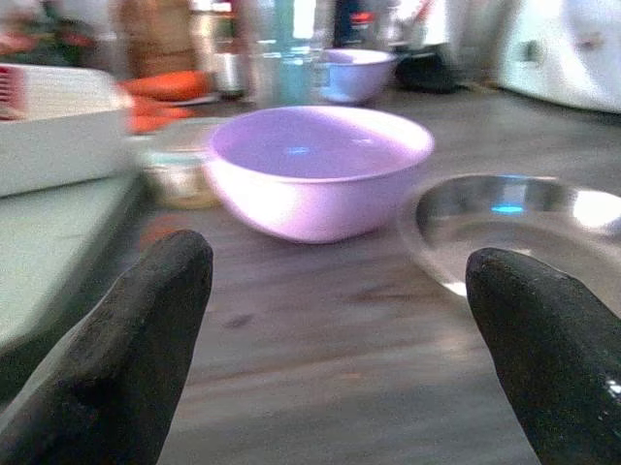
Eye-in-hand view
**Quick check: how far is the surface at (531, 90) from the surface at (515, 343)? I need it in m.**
About 0.616 m.

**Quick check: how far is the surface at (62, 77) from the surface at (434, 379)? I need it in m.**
About 0.343 m.

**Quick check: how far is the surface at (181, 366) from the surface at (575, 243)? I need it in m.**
About 0.262 m.

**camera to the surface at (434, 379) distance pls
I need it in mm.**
Approximately 175 mm.

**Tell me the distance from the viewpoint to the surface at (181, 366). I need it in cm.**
8.1 cm, roughly.

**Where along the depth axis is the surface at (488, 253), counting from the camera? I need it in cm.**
I'd say 9.6 cm.

